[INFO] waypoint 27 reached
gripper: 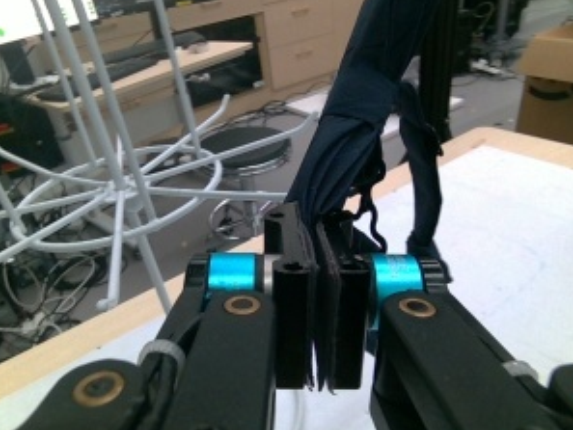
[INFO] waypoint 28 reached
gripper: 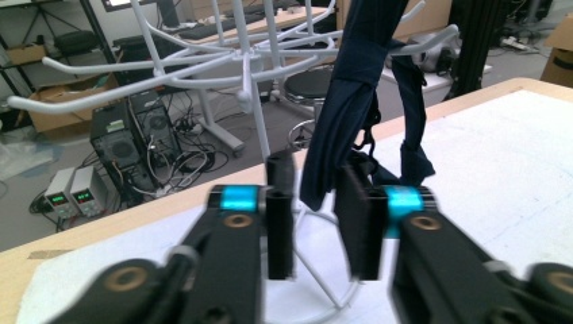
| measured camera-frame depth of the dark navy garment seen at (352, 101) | 10 cm |
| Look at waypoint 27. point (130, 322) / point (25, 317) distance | 117 cm |
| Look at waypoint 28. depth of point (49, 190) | 129 cm |
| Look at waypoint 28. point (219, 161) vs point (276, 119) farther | point (276, 119) |
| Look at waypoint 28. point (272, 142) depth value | 179 cm |
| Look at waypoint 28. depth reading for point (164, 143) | 158 cm |
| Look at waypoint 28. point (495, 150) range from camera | 40 cm |
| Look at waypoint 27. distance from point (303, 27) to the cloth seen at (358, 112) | 310 cm |
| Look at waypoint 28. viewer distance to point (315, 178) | 11 cm |
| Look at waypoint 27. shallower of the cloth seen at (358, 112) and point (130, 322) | the cloth seen at (358, 112) |
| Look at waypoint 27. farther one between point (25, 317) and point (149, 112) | point (149, 112) |
